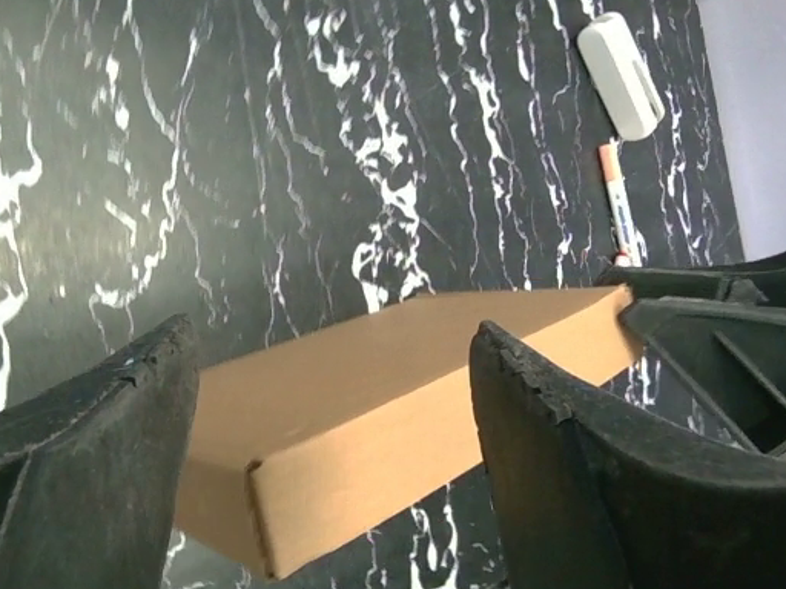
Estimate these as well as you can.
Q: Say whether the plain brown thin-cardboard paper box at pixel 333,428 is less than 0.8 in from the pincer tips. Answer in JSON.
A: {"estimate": false}
